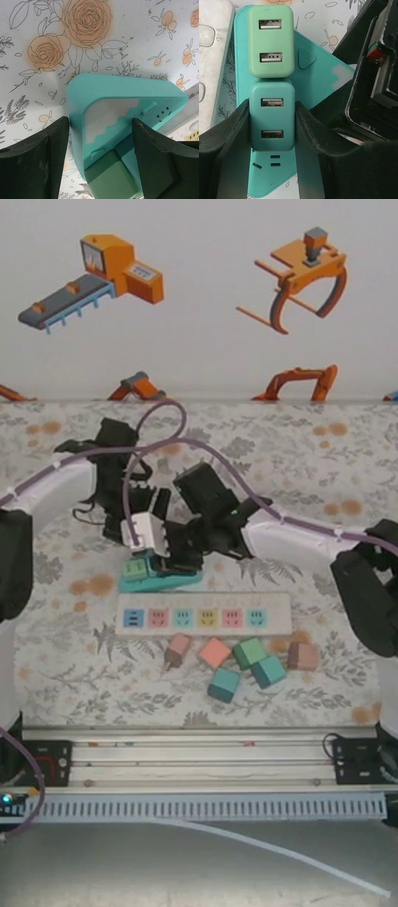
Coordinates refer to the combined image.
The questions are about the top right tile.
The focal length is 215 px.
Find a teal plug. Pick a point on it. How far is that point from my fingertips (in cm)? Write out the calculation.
Where the fingertips would meet: pixel (273, 105), depth ~ 14.9 cm
Teal plug: pixel (273, 115), depth ~ 11.9 cm
Ahead = object depth - fingertip depth = 11.9 - 14.9 = -3.0 cm
Right of the fingertips ~ 0.0 cm
Down from the fingertips ~ 0.2 cm
Distance = sqrt(ahead**2 + right**2 + down**2) = sqrt((-3.0)**2 + 0.0**2 + 0.2**2) = 3.0 cm
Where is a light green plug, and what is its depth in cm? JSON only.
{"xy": [270, 40], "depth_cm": 11.8}
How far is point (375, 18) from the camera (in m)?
0.109
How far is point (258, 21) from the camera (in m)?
0.118
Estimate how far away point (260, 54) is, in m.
0.119
